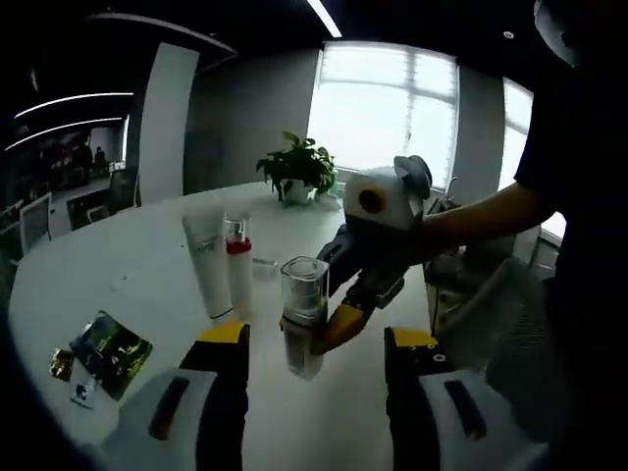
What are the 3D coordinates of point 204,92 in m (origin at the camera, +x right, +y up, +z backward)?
(-2.016, 2.526, -2.621)

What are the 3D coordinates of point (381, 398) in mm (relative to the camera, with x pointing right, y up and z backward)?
(79, -205, -190)

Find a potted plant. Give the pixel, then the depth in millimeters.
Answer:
[297,172], 940 millimeters

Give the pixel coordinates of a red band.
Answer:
(238, 247)

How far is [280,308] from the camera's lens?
0.34 metres

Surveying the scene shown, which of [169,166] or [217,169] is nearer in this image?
[169,166]

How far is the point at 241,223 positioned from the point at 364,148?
2.29 metres

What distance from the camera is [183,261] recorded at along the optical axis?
1.352 feet

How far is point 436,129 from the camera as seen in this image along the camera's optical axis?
1835 millimetres

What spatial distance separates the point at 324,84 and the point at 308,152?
190.0cm

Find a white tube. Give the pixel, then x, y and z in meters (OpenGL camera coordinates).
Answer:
[208, 263], at (-0.131, -0.034, -0.223)

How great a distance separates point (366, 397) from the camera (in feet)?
0.63

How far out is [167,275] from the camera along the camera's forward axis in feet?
1.15

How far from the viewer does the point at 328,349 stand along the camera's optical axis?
0.454 ft

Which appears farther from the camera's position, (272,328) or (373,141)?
(373,141)

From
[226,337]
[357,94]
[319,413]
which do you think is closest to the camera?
[226,337]

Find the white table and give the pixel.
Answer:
(128, 265)

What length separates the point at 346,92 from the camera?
2.06 metres

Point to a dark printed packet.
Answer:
(110, 351)

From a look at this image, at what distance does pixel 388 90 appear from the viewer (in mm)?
1883

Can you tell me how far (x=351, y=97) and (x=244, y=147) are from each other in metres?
1.62

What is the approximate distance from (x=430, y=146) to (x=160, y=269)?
98.15 inches
